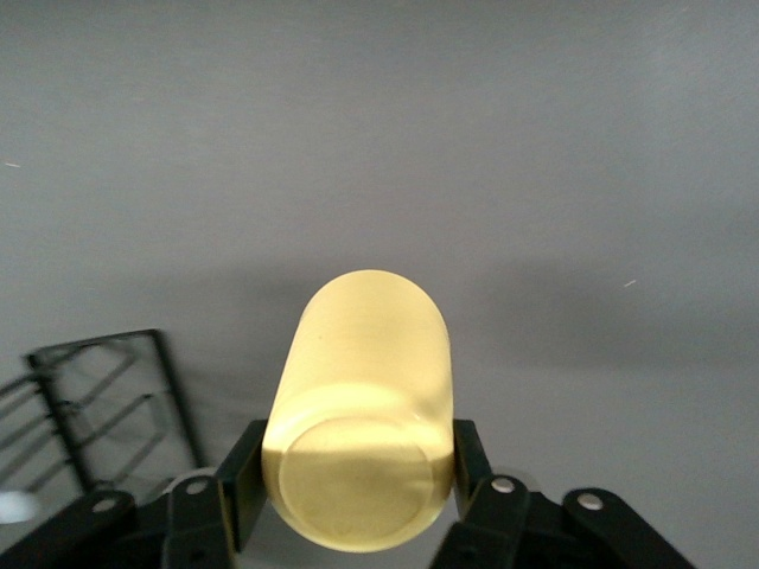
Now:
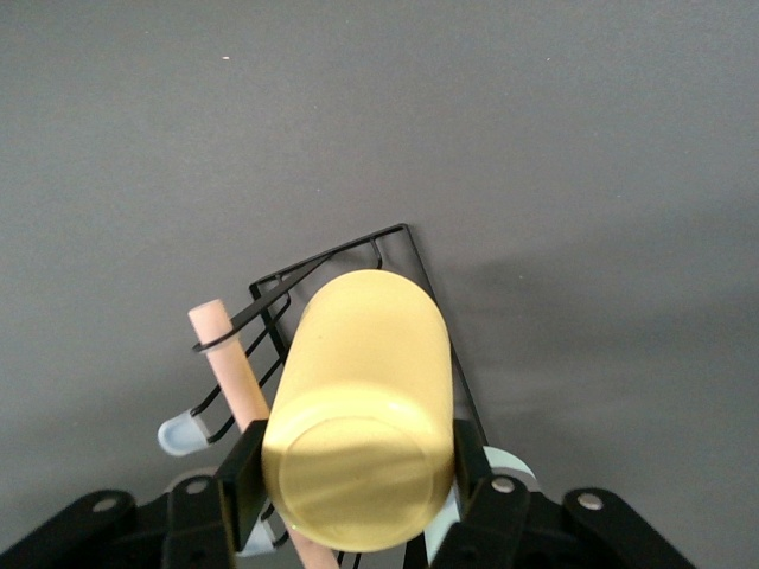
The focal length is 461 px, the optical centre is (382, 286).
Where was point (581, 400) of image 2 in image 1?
hidden
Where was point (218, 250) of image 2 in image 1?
[4, 318]
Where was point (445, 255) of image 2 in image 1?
[188, 361]
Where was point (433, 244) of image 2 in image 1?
[179, 351]
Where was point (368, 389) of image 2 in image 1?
moved
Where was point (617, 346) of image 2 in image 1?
hidden
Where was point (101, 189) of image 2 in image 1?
out of view
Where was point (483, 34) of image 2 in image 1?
[222, 195]
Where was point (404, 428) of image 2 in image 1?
moved
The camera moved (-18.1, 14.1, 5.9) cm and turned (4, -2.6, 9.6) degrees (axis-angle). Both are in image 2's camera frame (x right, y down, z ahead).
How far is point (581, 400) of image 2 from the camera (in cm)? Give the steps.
In image 1: hidden, so can't triangulate
Depth ~ 35.2 cm
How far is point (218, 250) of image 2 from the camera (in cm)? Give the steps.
In image 1: (4, 318)
Lens distortion: small
Without the rotation = (4, 318) rotated by (-4, 2.6, -9.6) degrees = (46, 408)
Parallax in x = 46 - 218 = -172 px
Pixels from centre = 46 - 382 = -336 px
Depth = (focal length * move right - pixels from centre * move ahead) / parallax = (461 * (-18.1) - (-336) * 5.9) / (-172) = (-8344.1 - (-1982.4)) / (-172) = -6361.7 / (-172) = 37.0 cm
